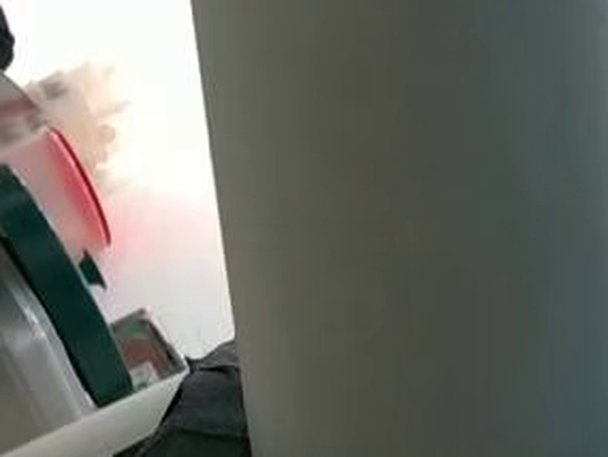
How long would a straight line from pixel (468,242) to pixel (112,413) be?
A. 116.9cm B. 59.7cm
B
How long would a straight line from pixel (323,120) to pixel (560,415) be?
2.5cm
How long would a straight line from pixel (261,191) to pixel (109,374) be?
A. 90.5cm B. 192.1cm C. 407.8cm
A
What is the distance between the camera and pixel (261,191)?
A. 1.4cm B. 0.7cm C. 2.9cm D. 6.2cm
D
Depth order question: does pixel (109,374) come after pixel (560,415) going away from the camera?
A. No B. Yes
B
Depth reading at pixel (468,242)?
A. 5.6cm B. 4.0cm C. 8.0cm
A
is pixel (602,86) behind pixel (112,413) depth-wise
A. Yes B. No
B
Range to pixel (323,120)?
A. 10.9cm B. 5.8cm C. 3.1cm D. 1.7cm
B
